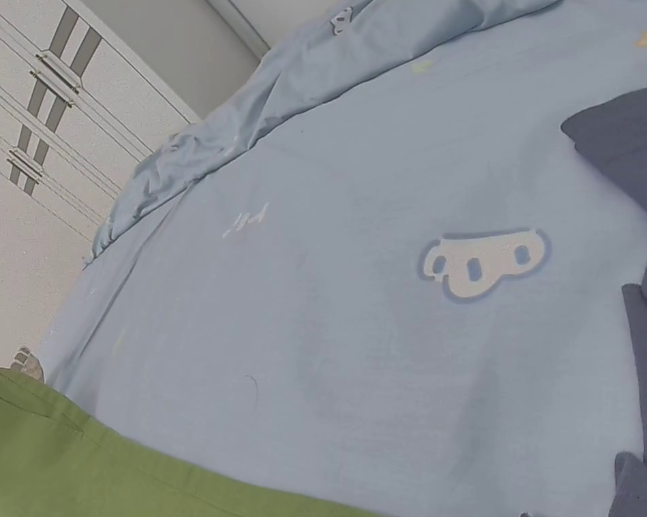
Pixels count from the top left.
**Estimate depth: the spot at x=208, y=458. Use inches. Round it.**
Its depth is about 6 in.

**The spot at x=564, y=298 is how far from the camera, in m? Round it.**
Roughly 0.10 m from the viewpoint.

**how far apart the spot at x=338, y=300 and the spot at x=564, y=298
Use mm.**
It's about 98 mm.

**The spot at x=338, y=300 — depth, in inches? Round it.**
7 in from the camera.

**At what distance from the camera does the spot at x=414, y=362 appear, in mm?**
It's about 119 mm away.

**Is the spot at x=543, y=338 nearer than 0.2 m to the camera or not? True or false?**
True

